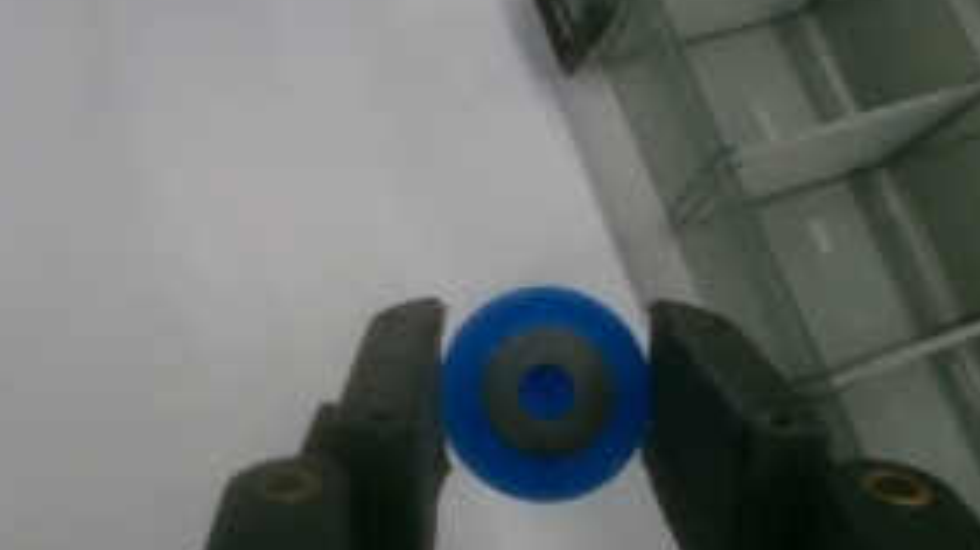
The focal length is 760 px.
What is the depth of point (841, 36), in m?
0.201
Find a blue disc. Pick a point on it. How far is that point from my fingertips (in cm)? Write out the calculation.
Where the fingertips would meet: at (534, 352), depth ~ 11.2 cm
Blue disc: at (533, 313), depth ~ 8.7 cm
Forward = object depth - fingertip depth = 8.7 - 11.2 = -2.5 cm
Right of the fingertips ~ -0.2 cm
Down from the fingertips ~ -0.6 cm
Straight-line distance = sqrt(forward**2 + right**2 + down**2) = sqrt((-2.5)**2 + (-0.2)**2 + (-0.6)**2) = 2.6 cm
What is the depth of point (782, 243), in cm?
19.3
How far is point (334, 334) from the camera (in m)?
0.177
